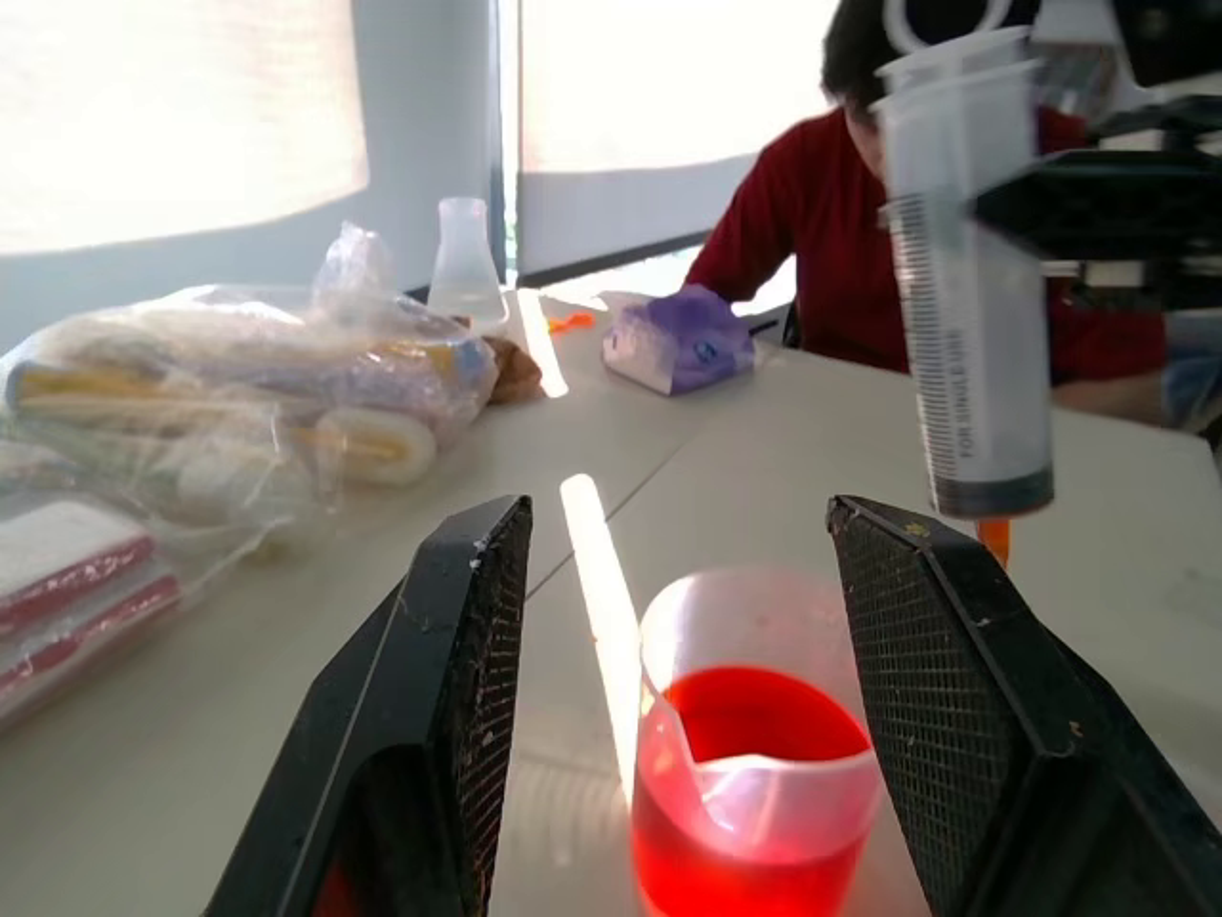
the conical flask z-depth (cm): 77.5
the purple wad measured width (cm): 9.1
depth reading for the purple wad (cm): 68.5
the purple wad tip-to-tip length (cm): 14.3
